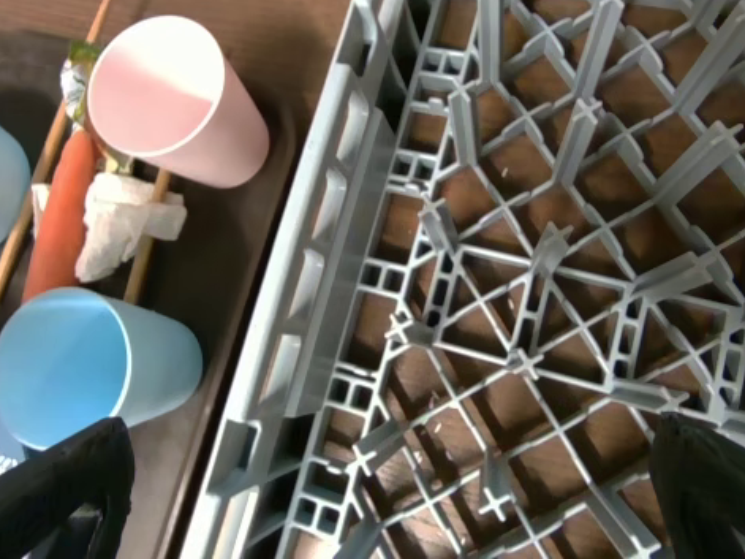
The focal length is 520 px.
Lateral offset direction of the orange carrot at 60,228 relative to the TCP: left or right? Left.
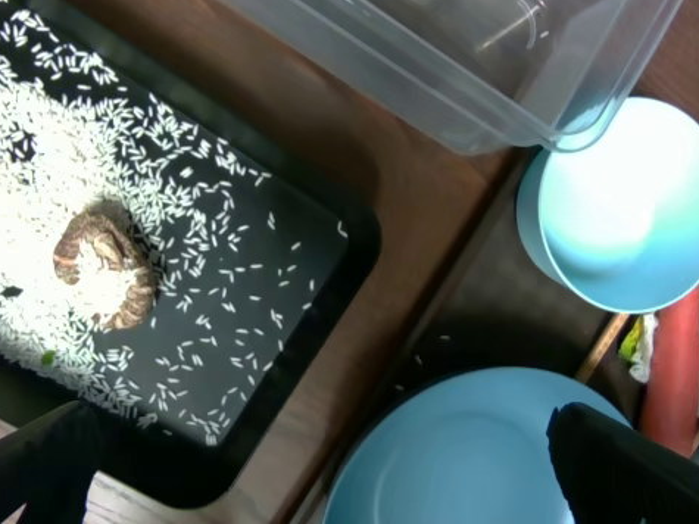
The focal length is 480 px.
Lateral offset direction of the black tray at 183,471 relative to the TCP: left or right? Left.
